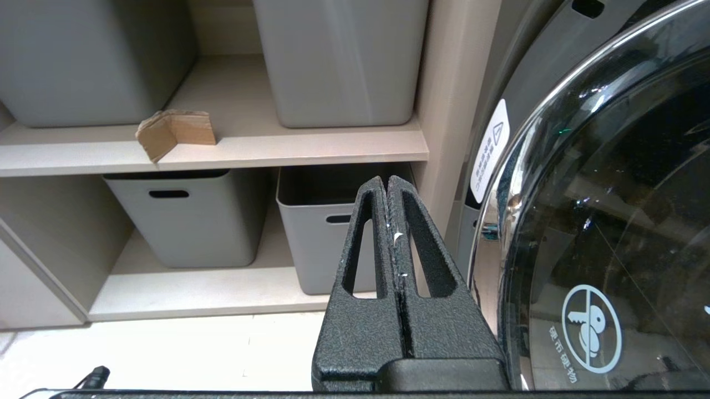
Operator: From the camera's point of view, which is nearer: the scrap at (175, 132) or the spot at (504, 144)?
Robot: The spot at (504, 144).
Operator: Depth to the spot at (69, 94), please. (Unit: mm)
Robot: About 555 millimeters.
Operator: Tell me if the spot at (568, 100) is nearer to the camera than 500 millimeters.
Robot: Yes.
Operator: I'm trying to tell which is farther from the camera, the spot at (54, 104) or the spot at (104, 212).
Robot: The spot at (104, 212).
